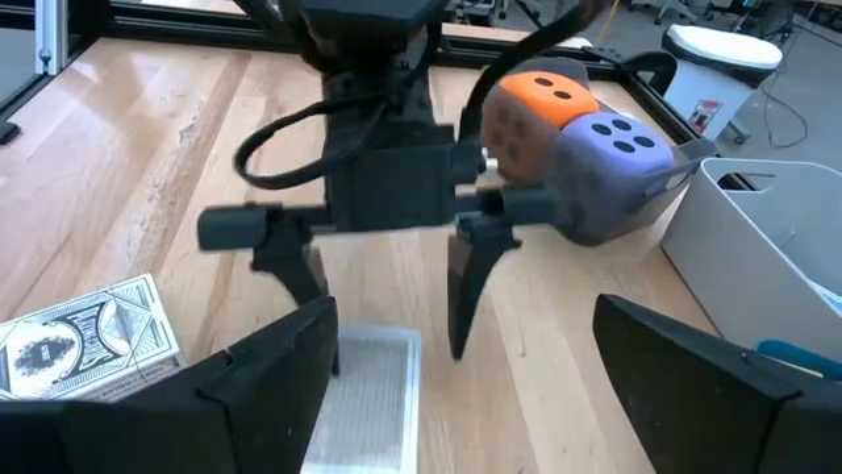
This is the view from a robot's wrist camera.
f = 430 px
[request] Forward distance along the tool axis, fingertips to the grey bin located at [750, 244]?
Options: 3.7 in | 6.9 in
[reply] 6.9 in
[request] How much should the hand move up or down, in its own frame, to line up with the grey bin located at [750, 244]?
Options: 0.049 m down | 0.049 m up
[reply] 0.049 m down
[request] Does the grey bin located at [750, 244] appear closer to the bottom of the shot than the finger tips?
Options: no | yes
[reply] no
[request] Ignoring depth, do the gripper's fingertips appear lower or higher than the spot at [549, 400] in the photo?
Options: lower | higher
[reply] higher
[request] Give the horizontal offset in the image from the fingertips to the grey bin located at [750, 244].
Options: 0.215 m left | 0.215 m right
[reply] 0.215 m right
